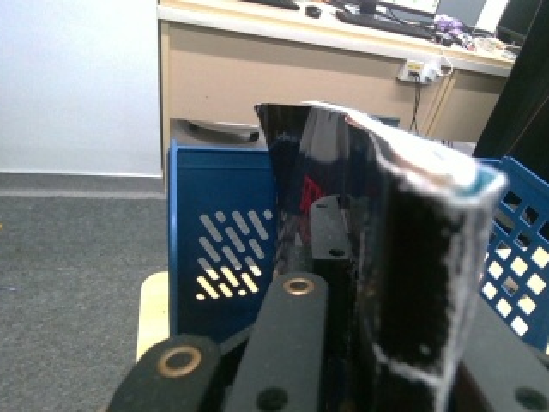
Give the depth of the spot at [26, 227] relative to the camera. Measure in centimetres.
Around 135.5 centimetres.
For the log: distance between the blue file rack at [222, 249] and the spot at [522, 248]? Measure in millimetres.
Close to 225 millimetres.
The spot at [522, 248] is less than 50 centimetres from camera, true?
yes
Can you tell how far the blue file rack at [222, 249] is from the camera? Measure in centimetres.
26.7 centimetres.
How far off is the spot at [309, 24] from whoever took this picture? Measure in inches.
Roughly 53.9 inches.
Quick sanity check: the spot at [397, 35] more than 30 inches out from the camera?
yes
